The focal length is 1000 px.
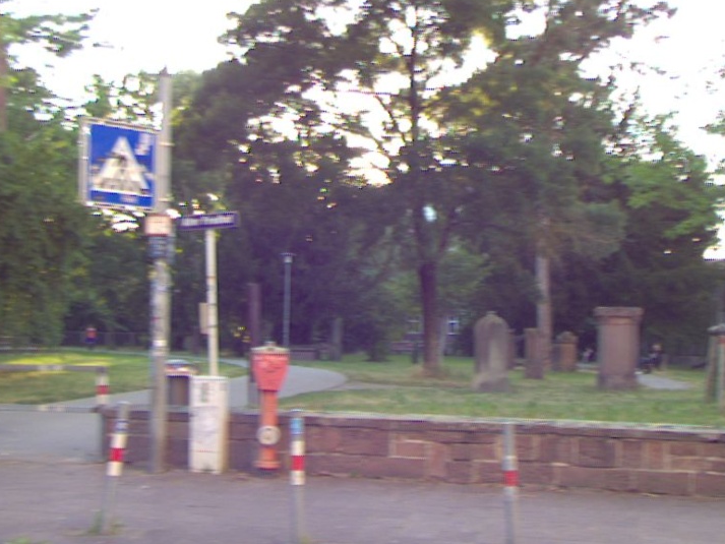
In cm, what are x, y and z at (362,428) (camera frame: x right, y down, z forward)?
(-1, 149, 982)

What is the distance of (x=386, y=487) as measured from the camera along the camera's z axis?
29.1ft

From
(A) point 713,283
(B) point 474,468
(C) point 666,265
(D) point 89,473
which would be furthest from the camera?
(A) point 713,283

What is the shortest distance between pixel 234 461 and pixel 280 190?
16894mm

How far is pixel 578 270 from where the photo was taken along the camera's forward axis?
47.6 metres

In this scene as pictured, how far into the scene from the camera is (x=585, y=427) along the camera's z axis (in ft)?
30.9

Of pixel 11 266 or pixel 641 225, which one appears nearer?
pixel 11 266

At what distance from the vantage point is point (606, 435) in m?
9.36

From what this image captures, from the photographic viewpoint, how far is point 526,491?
884 centimetres

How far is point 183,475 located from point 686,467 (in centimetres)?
472

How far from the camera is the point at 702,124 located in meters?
14.2

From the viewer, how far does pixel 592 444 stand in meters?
9.39

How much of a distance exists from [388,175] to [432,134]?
4.73 feet

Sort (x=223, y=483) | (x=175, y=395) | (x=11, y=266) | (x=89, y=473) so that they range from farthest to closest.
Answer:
(x=11, y=266), (x=175, y=395), (x=223, y=483), (x=89, y=473)

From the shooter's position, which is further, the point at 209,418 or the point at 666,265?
the point at 666,265

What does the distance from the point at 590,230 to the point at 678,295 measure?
795 inches

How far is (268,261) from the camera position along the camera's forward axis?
5116 cm

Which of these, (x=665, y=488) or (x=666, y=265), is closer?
(x=665, y=488)

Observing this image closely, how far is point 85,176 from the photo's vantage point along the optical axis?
957 centimetres

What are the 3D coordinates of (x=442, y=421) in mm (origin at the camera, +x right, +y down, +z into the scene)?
(781, 1406, 9709)

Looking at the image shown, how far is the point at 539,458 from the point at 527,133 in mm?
18800

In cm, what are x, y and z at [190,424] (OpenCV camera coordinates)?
(-173, 148, 995)

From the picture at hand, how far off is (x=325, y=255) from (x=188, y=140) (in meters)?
29.4
